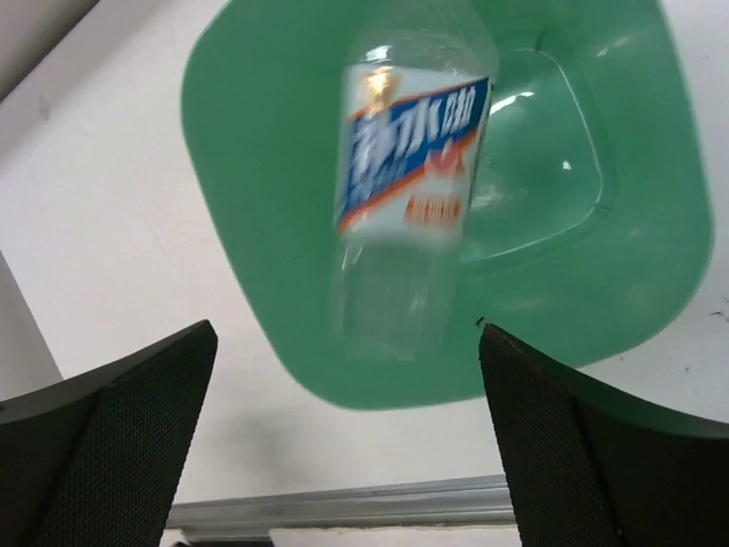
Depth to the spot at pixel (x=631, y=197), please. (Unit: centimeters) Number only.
37.3

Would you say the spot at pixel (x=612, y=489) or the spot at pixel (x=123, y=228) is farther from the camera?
spot at pixel (x=123, y=228)

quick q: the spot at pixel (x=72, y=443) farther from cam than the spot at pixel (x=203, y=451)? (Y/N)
N

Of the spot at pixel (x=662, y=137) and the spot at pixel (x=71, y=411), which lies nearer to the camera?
spot at pixel (x=71, y=411)

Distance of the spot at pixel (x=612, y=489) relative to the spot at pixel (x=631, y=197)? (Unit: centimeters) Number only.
37.2

